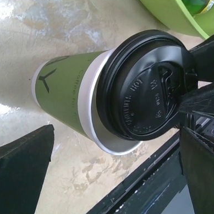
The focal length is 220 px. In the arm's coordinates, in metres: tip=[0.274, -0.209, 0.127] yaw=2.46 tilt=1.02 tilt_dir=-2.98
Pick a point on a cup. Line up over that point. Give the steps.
Cup: pixel (66, 91)
Where the gripper would land: (115, 130)
Gap right in the image: about -0.014 m
Gap up in the image: about 0.026 m
Image right, in the arm's axes = (cos(yaw), sin(yaw)) = (cos(2.46), sin(2.46)) = (-0.777, 0.630)
Image up, in the arm's axes = (-sin(yaw), cos(yaw)) = (-0.630, -0.777)
Move = gap right * image right + gap up * image up = -0.014 * (-0.777, 0.630) + 0.026 * (-0.630, -0.777) = (-0.006, -0.029) m
Goal = tip + move = (0.274, -0.209) + (-0.006, -0.029) = (0.268, -0.238) m
Length of the move = sqrt((-0.006)^2 + (-0.029)^2) = 0.030 m
Already lined up (within 0.02 m)? 0.030 >= 0.02, so no
